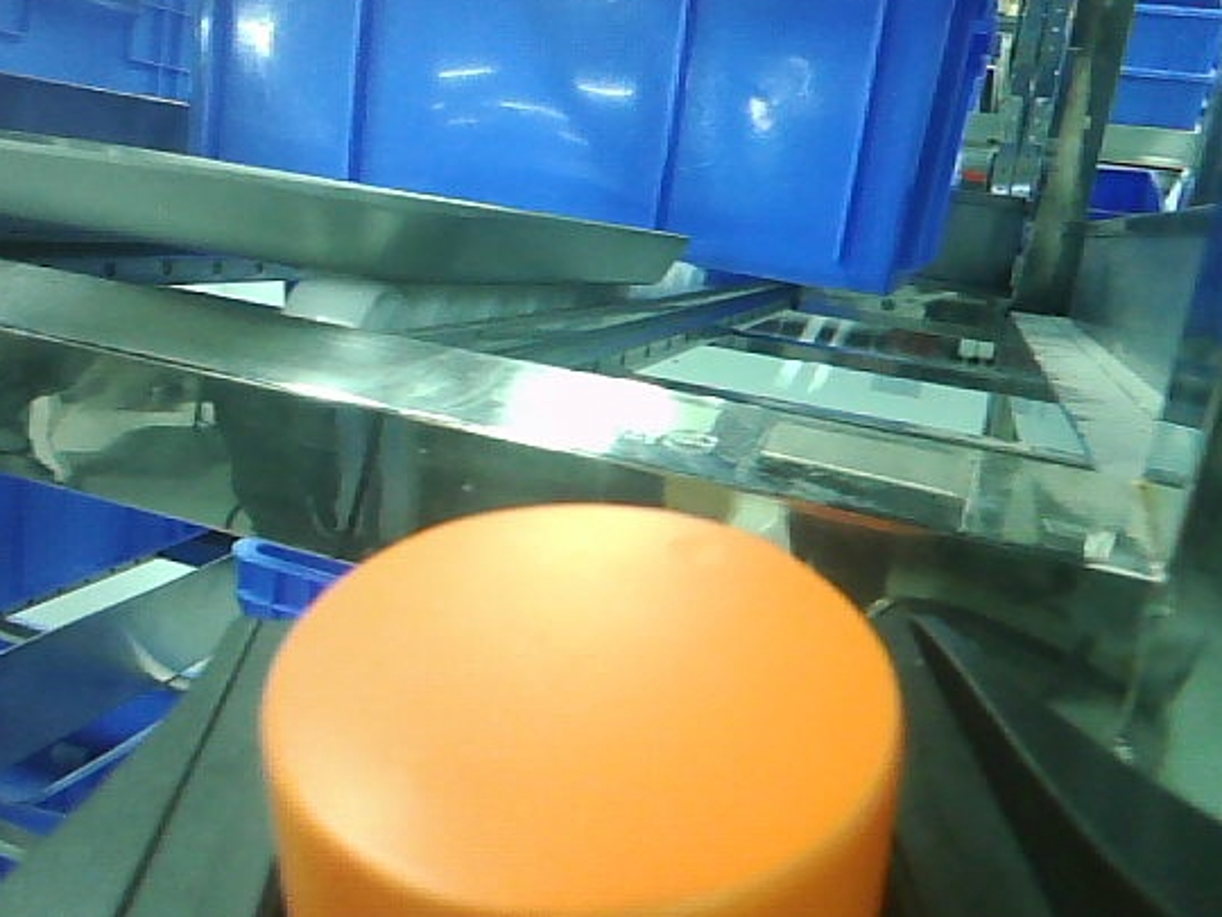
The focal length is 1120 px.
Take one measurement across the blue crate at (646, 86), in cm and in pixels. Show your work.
Actual size ≈ 45.0 cm
Edge pixels: (205, 38), (963, 122)
Size in pixels = √((963 − 205)² + (122 − 38)²) = 763 px
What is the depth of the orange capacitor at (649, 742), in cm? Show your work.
Actual size ≈ 4.1 cm
Edge pixels: (263, 742), (899, 742)
Size in pixels = 899 − 263 = 636 px
Depth = focal length × actual size ÷ size in pixels = 1120 × 4.1 ÷ 636 = 7.2 cm
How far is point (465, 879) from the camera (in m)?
0.062
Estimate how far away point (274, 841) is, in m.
0.077
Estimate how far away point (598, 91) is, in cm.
62.1
